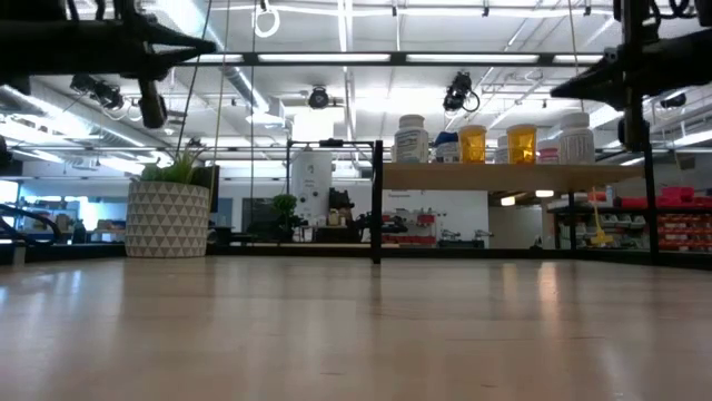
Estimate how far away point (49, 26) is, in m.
0.381
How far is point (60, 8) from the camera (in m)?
0.410
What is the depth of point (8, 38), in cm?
36.9
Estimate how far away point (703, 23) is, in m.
0.411
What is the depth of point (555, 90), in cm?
45.3
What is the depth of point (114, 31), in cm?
39.0
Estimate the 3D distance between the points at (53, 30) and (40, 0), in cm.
4.1
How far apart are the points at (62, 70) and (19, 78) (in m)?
0.040
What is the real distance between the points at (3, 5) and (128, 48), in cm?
11.9
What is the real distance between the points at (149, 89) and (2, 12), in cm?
15.6
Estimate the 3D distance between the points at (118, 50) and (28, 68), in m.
0.093
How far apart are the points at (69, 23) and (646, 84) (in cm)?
65.2
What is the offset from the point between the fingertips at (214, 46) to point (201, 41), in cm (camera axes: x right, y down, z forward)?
-0.9, 0.1, -1.5
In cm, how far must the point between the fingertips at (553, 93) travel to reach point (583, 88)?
3.3
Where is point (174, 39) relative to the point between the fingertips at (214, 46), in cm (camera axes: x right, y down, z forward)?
-3.3, 0.7, -3.3
